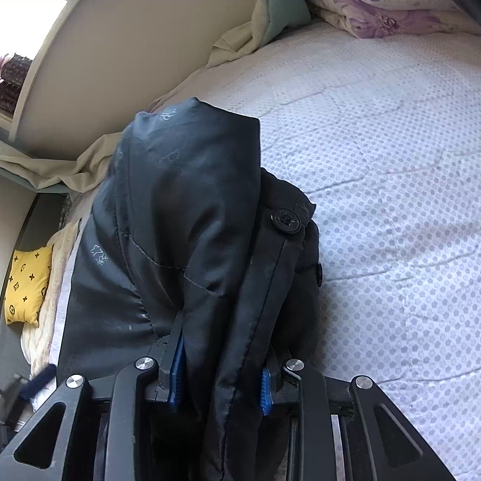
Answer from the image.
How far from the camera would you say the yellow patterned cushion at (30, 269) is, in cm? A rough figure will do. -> Approx. 78 centimeters
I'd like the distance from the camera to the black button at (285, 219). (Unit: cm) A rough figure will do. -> Approx. 10 centimeters
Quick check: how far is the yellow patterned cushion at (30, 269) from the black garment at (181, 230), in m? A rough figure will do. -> Approx. 1.03 meters
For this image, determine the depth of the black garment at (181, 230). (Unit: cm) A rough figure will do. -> Approx. 11 centimeters
